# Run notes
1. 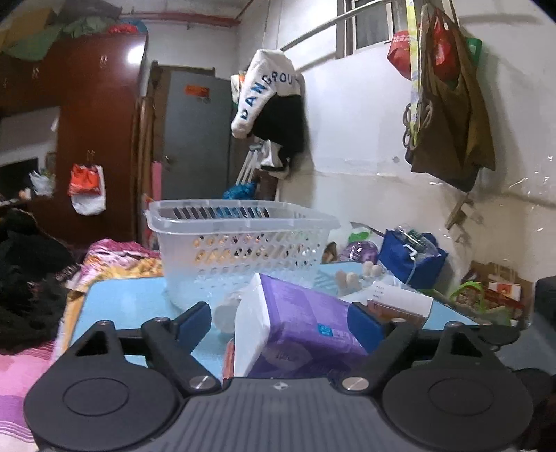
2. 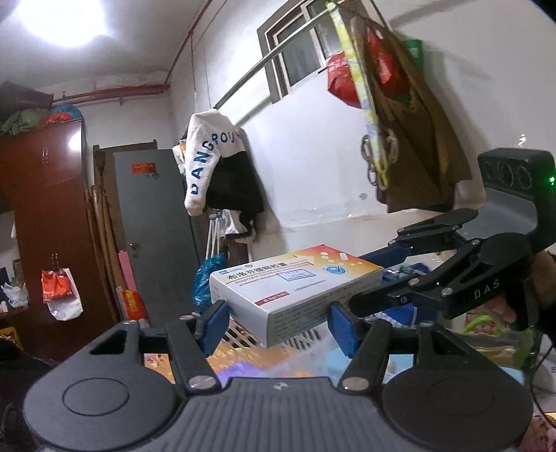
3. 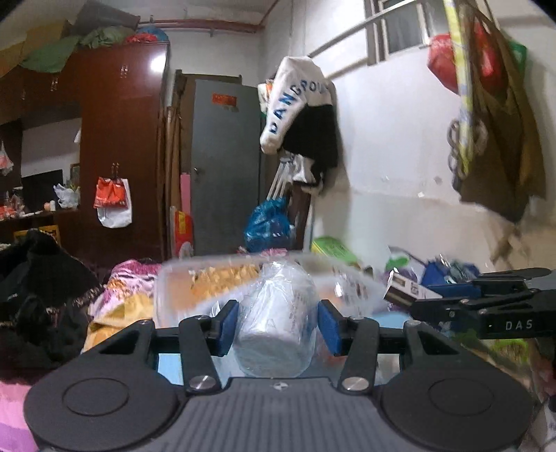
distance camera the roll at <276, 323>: 4.9 inches
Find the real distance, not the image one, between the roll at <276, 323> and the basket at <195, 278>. 10.2 inches
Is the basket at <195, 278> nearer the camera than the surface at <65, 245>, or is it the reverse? the basket at <195, 278>
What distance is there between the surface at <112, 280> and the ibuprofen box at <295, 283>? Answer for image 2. 97.9 inches
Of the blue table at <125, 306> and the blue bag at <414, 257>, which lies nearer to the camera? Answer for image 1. the blue table
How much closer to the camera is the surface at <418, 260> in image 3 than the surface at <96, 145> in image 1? 30.3 inches
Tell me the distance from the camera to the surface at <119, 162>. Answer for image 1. 73.0 inches
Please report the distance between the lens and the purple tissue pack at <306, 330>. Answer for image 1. 6.8 inches
